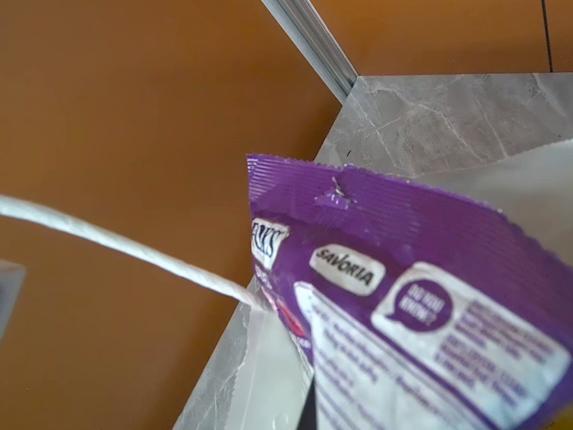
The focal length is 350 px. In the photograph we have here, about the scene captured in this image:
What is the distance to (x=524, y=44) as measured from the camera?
1.199 feet

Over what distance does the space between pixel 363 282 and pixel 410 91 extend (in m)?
0.52

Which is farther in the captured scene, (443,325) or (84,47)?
(84,47)

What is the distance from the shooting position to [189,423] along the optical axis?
0.54 meters

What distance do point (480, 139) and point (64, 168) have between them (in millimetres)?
493

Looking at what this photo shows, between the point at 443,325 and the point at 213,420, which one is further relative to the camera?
the point at 213,420

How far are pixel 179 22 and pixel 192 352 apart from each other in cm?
44.1

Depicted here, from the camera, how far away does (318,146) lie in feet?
2.09

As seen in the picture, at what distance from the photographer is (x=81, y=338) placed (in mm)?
483

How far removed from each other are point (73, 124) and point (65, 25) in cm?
9.7

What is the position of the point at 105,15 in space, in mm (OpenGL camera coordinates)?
(-198, 210, -412)

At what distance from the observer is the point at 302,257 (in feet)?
0.28

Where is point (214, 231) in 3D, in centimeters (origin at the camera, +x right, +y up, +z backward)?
(-10.3, -2.2, -55.6)

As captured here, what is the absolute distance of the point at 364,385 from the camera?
0.207 feet

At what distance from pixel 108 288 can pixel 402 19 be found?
1.665 ft

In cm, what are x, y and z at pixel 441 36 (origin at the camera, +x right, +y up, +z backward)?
(21.2, 22.8, -42.8)

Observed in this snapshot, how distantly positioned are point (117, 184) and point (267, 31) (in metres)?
0.29

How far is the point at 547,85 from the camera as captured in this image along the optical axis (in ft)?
1.22

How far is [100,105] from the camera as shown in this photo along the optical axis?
0.43 metres

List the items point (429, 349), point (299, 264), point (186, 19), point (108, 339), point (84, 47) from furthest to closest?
point (108, 339) → point (186, 19) → point (84, 47) → point (299, 264) → point (429, 349)

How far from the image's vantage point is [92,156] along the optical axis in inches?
17.38

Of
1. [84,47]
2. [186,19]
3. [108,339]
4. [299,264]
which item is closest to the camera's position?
[299,264]

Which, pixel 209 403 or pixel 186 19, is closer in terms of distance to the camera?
pixel 186 19
